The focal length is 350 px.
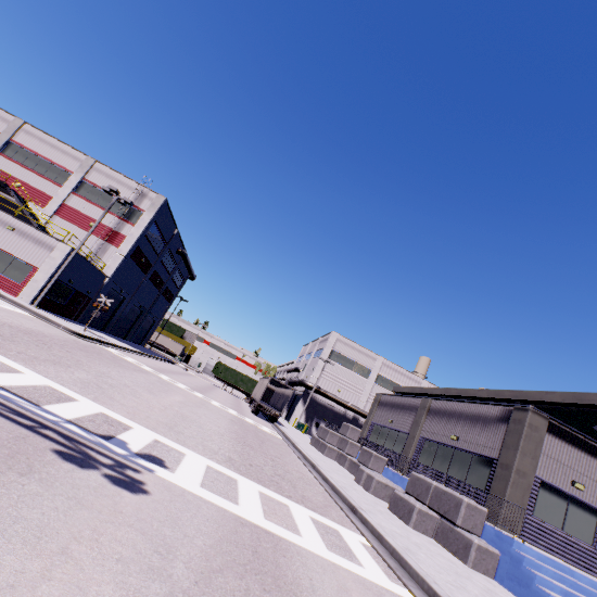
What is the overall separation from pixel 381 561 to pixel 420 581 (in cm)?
91

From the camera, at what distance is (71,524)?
3.58 meters

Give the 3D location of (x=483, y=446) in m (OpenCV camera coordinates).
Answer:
(8.83, 7.10, 16.51)

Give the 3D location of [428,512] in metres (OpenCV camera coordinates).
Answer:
(4.86, 8.06, 12.93)

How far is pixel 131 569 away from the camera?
3381mm

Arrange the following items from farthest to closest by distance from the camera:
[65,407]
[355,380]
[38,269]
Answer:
[355,380] > [38,269] > [65,407]

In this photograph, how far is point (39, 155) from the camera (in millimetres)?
35183

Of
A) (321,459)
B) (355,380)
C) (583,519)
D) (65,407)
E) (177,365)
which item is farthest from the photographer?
(177,365)

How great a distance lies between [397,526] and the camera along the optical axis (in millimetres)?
11540

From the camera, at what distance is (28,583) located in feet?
8.66

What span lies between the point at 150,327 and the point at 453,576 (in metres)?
53.8

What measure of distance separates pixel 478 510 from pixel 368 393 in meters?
40.2

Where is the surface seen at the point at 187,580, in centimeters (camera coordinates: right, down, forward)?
(-118, 300, 365)

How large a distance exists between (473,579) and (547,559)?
3475 millimetres

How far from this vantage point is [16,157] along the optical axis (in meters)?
34.9

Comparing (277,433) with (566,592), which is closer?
(566,592)

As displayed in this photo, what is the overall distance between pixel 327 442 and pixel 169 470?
71.0ft

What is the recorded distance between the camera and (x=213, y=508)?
5904 mm

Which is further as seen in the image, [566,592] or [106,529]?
[566,592]

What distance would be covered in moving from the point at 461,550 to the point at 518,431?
5948mm

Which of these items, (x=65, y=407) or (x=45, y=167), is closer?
(x=65, y=407)

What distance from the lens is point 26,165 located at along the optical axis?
114ft

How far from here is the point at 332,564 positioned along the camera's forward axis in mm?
6135
